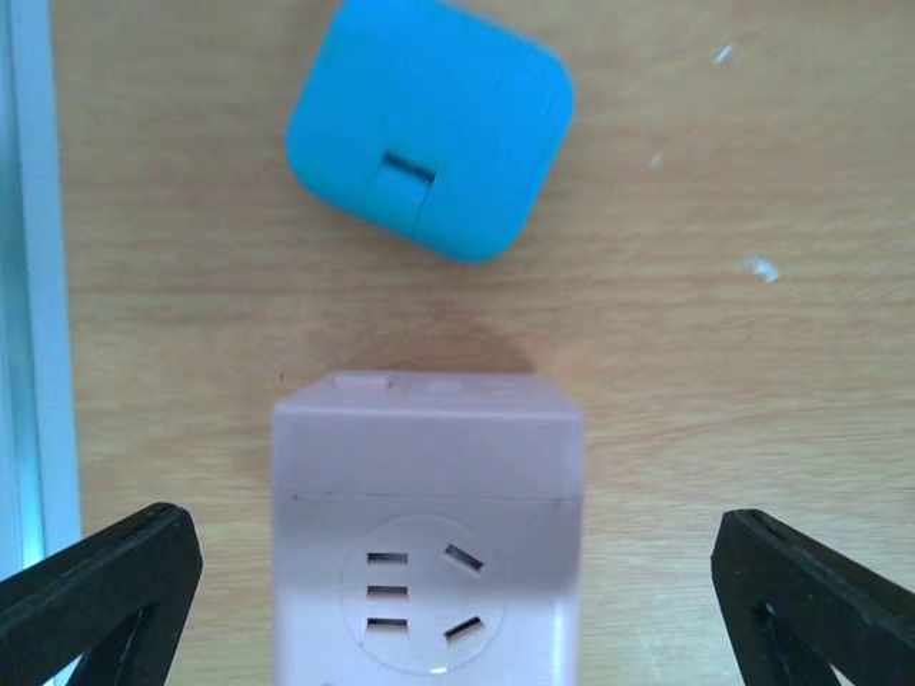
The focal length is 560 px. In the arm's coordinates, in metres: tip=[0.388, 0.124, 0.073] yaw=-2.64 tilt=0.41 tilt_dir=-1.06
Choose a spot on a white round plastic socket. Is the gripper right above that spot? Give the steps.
White round plastic socket: pixel (421, 582)
Going straight down, the gripper lands at: (457, 523)
Error right in the picture ≈ -0.007 m
Error up in the picture ≈ -0.012 m
Picture right, in the arm's axes = (cos(yaw), sin(yaw)) = (cos(-2.64), sin(-2.64)) = (-0.877, -0.481)
Picture up, in the arm's axes = (-sin(yaw), cos(yaw)) = (0.481, -0.877)
Move = error right × picture right + error up × picture up = -0.007 × (-0.877, -0.481) + (-0.012) × (0.481, -0.877) = (0.000, 0.014) m
Target = tip + move = (0.388, 0.124) + (0.000, 0.014) = (0.388, 0.138) m
Length of the move = √(0.000² + 0.014²) = 0.014 m
Lined up (within 0.02 m)? 0.014 < 0.02, so yes
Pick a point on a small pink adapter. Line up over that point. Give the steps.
Small pink adapter: pixel (431, 489)
Going straight down, the gripper lands at: (457, 523)
Error right in the picture ≈ -0.005 m
Error up in the picture ≈ 0.006 m
Picture right, in the arm's axes = (cos(yaw), sin(yaw)) = (cos(-2.64), sin(-2.64)) = (-0.877, -0.481)
Picture up, in the arm's axes = (-sin(yaw), cos(yaw)) = (0.481, -0.877)
Move = error right × picture right + error up × picture up = -0.005 × (-0.877, -0.481) + 0.006 × (0.481, -0.877) = (0.007, -0.003) m
Target = tip + move = (0.388, 0.124) + (0.007, -0.003) = (0.395, 0.121) m
Length of the move = √(0.007² + (-0.003)²) = 0.008 m
Already lined up (within 0.02 m)? 0.008 < 0.02, so yes
